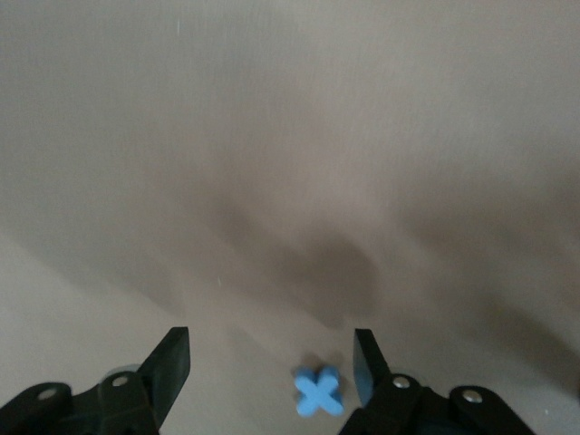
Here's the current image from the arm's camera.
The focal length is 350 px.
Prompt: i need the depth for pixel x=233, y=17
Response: 143 mm

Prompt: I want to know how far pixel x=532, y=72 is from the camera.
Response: 139 mm

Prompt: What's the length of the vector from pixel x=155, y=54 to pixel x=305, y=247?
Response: 108 mm

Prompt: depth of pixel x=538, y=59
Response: 138 mm

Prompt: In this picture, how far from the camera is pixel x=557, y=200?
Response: 151 mm

